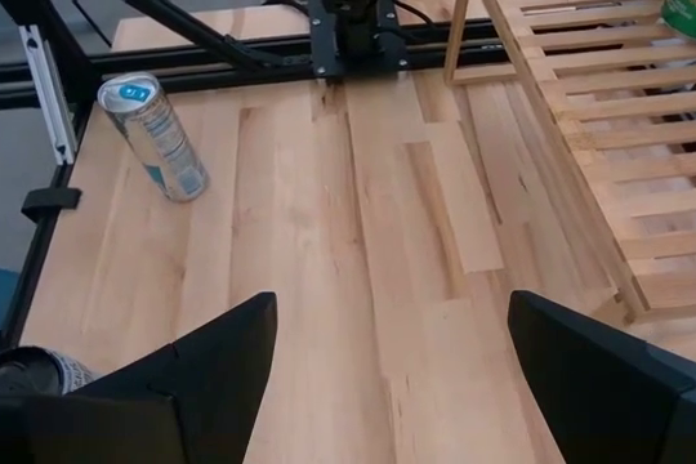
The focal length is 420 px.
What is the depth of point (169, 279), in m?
0.414
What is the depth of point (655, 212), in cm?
24.4
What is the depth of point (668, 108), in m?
0.286
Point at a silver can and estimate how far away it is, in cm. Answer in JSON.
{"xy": [134, 102], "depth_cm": 35.4}
